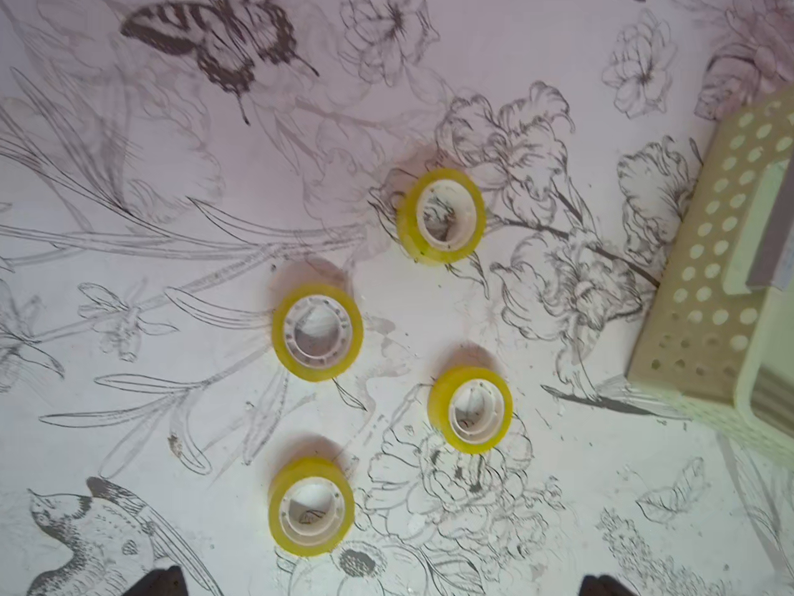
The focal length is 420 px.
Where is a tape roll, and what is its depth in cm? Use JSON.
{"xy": [442, 211], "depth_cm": 25.0}
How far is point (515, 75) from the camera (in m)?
0.26
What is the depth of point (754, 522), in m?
0.34
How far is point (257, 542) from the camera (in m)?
0.23
